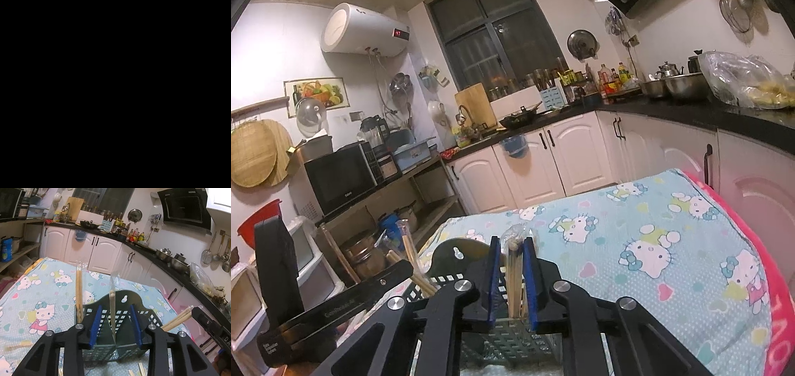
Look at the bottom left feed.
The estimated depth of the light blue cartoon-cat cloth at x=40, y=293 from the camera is 287 mm.
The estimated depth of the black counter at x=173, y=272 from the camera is 616 mm.
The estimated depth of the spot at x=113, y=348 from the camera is 139 mm.
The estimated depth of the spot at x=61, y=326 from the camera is 228 mm.
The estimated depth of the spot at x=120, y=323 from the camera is 222 mm.
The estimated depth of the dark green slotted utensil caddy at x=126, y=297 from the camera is 189 mm.
